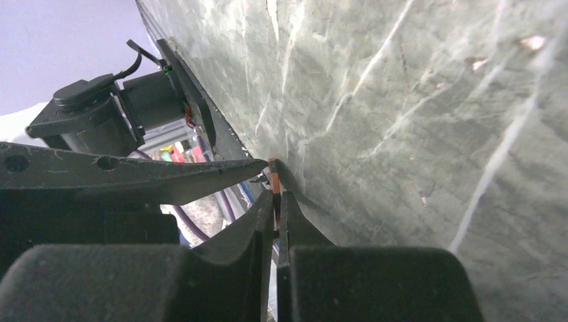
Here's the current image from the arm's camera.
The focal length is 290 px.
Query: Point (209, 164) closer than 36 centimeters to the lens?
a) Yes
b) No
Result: a) Yes
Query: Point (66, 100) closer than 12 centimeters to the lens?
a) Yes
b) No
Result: b) No
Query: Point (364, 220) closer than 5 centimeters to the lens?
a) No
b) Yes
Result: a) No
